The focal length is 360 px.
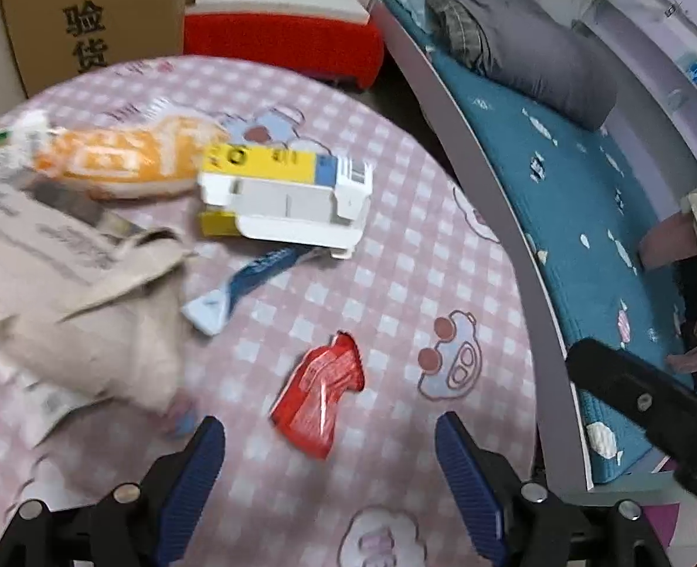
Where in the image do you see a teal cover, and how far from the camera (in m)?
(578,199), 0.930 m

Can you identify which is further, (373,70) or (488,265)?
(373,70)

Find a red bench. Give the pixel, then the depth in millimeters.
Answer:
(285, 47), 1119 millimeters

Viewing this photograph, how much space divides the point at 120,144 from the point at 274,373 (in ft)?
0.538

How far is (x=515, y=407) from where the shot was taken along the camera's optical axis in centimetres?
22.8

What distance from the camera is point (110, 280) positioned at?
0.471 feet

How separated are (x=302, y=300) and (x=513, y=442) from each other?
0.574 ft

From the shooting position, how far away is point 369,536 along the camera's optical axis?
0.165 metres

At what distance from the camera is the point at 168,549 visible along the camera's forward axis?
0.182 feet

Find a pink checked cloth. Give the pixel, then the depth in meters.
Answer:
(384,240), 0.247 meters

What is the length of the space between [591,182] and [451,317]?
1.191 m

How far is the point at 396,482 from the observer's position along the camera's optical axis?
18.3 cm

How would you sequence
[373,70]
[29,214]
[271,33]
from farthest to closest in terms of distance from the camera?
1. [373,70]
2. [271,33]
3. [29,214]

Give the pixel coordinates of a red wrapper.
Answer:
(320, 390)

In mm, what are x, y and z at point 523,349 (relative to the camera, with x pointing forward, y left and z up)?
(250, -135, -47)

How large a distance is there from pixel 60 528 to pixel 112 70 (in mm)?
366

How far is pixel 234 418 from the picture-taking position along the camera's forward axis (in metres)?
0.172

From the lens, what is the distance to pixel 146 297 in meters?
0.168

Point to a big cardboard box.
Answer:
(91, 12)

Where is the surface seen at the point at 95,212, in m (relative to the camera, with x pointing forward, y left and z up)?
(0.164, 0.140, 0.044)

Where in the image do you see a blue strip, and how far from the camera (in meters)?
(244,287), 0.192 meters

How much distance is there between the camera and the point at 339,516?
0.166m

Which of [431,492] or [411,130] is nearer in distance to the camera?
[431,492]
